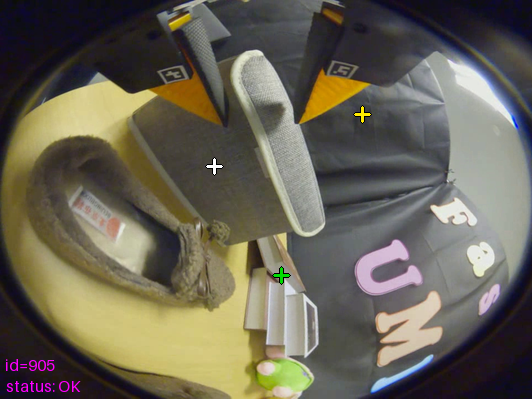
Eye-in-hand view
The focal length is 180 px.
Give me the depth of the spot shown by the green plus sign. Around 376 mm.
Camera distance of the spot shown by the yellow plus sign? Around 688 mm.
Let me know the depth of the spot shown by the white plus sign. Around 194 mm.
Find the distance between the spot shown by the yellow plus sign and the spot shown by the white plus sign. Around 831 mm.
